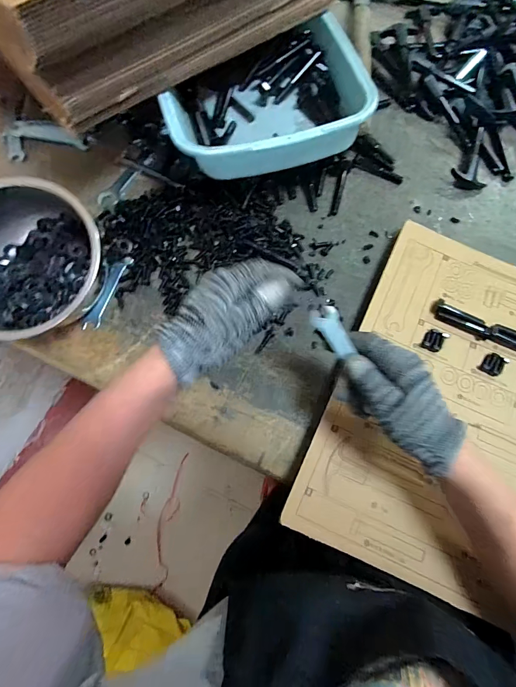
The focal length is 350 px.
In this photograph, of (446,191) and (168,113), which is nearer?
(168,113)

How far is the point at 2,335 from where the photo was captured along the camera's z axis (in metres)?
0.386

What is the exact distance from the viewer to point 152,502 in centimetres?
110.5

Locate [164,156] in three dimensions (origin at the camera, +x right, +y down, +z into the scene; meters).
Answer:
(-0.123, -0.262, 0.505)

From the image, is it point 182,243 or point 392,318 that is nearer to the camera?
point 392,318

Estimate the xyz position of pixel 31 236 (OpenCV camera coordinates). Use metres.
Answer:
(-0.272, -0.134, 0.476)

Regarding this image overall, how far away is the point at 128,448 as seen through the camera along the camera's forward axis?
30.7 cm

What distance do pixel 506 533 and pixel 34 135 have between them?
742 mm

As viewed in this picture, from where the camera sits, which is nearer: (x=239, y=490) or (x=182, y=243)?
(x=182, y=243)

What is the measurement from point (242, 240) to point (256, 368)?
0.165 m

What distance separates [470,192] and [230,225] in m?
0.339

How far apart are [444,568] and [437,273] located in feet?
1.046

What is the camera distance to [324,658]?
0.703 ft

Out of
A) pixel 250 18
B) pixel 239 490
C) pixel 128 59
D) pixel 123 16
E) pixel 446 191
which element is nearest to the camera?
pixel 123 16

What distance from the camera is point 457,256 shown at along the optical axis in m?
0.403

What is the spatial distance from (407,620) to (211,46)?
1.920 ft

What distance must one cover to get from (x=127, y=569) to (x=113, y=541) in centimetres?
8.7

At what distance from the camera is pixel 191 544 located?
42.07 inches

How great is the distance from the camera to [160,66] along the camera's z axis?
1.283 feet

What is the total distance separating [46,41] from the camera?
1.002 feet

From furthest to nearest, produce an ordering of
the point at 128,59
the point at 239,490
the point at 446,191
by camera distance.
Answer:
the point at 239,490 → the point at 446,191 → the point at 128,59

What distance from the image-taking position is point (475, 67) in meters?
0.484

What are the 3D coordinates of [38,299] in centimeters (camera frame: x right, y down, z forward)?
(-24.7, -5.3, 44.7)
